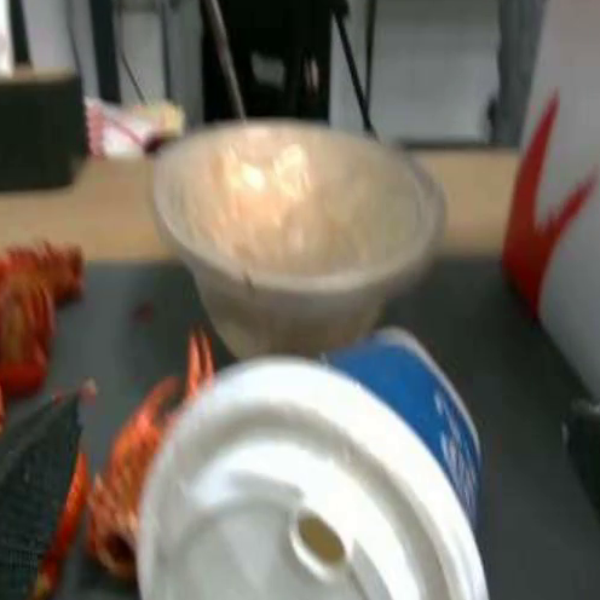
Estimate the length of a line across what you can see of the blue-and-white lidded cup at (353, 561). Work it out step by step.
Actual span ≈ 8.2 cm
Edges: (139, 575), (478, 554)
Span in the image = √((478 - 139)² + (575 - 554)²) = 340 px
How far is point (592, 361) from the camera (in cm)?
27.6
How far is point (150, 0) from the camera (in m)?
1.566
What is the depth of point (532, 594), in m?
0.213
